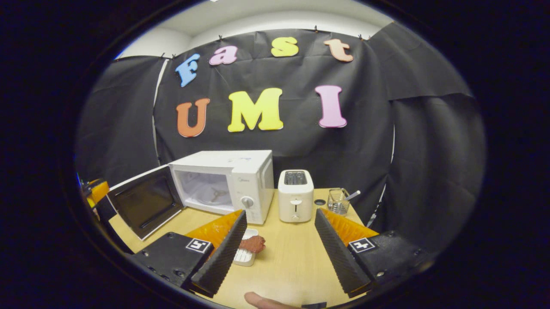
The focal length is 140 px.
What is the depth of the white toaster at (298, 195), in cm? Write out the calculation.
Physical size ≈ 12.0 cm
Opposite edges: (278, 195), (313, 195)
Size in pixels = 313 - 278 = 35 px
Distance = focal length × physical size / size in pixels = 140 × 12.0 / 35 = 48.0 cm
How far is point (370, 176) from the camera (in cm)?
77.3
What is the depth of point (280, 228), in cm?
43.6
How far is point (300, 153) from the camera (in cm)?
84.5
